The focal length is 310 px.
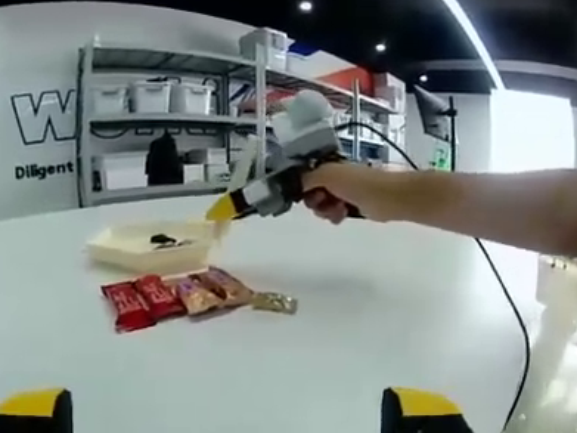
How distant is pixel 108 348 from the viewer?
8.75 inches

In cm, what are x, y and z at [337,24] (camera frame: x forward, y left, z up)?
(324.2, -70.4, 232.2)

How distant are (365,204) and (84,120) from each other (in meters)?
2.017

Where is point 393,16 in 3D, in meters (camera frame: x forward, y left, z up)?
(3.119, -1.416, 2.457)

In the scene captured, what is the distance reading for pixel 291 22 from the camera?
3066mm

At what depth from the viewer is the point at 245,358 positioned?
0.237 meters

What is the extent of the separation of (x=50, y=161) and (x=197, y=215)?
1.997m

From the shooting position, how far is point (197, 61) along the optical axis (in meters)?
2.193

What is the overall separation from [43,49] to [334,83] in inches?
129.51

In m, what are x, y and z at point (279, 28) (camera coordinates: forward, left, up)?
(3.021, -0.011, 2.086)

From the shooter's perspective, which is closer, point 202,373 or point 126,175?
point 202,373

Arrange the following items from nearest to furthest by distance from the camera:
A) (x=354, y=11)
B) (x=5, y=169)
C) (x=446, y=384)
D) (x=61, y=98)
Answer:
(x=446, y=384)
(x=5, y=169)
(x=61, y=98)
(x=354, y=11)

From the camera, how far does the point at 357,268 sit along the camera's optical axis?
0.482 meters

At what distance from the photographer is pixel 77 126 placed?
2.027 metres

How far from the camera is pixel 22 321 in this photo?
231mm

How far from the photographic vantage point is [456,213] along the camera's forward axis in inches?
11.54

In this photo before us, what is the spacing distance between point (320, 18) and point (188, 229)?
138.24 inches

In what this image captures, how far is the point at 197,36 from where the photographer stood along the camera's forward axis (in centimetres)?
254.0

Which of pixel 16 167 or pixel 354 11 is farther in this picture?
pixel 354 11

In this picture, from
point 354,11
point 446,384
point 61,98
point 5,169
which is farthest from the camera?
point 354,11

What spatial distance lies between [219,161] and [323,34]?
2.234 meters

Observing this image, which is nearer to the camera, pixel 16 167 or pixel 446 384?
pixel 446 384

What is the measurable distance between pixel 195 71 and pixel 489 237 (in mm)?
2701
